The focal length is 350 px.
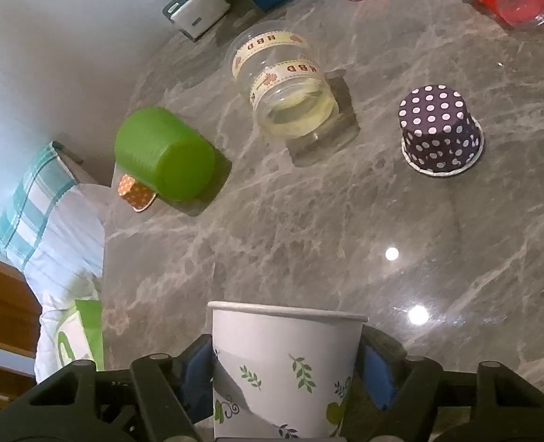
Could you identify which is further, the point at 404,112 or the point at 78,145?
the point at 78,145

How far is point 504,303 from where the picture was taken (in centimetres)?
12.9

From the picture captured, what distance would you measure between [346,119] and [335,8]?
6.93 inches

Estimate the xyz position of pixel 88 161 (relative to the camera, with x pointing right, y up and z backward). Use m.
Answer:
(-0.468, 0.162, -0.810)

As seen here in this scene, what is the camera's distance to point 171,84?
0.477 m

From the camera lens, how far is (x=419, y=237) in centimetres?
16.8

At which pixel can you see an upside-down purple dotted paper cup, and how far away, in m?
(439, 131), 0.154 m

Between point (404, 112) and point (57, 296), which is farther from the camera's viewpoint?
point (57, 296)

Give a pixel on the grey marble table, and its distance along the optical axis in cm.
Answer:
(525, 226), 13.6 cm

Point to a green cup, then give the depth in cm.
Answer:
[162, 158], 25.7 cm

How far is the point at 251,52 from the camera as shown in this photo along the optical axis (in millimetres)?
222

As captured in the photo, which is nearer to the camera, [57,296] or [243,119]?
[243,119]

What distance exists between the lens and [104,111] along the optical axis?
0.723m

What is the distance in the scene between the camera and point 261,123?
0.236m

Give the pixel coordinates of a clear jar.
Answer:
(284, 84)

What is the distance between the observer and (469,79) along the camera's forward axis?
0.189 meters

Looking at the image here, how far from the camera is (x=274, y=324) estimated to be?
103 millimetres

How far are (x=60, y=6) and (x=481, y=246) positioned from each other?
0.774 m

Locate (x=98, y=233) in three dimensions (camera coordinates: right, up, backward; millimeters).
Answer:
(-420, -22, -782)

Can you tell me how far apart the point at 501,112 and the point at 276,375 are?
18.6 centimetres

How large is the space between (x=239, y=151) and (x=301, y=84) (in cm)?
9.9
